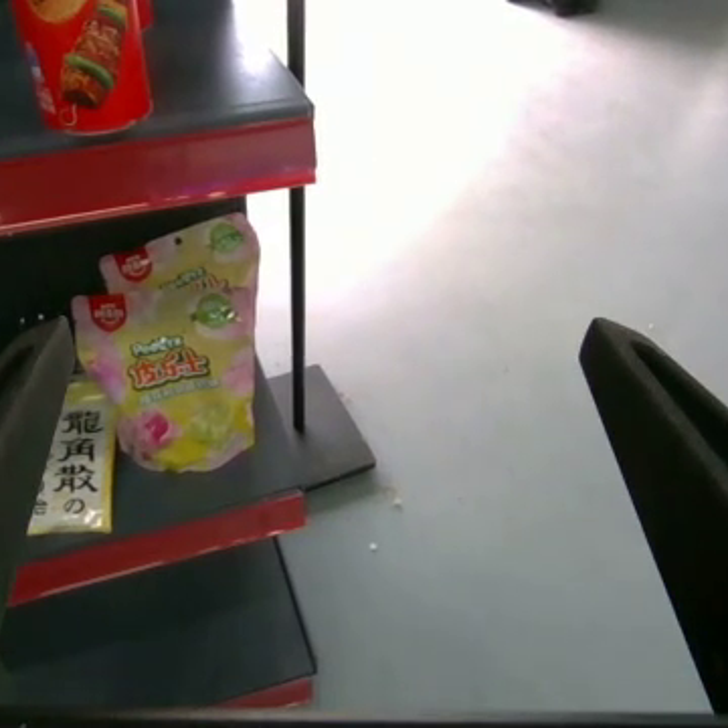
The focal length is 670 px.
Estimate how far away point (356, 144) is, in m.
2.197
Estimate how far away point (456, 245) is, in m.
1.868
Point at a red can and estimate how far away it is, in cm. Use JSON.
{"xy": [83, 47], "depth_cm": 34.4}
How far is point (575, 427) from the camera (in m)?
1.444
